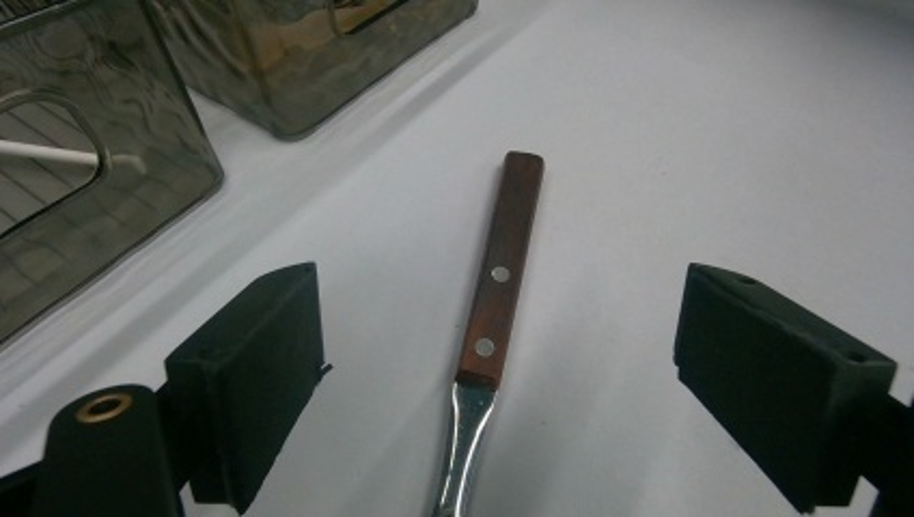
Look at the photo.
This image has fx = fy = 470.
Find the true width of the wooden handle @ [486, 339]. about 1.4 centimeters
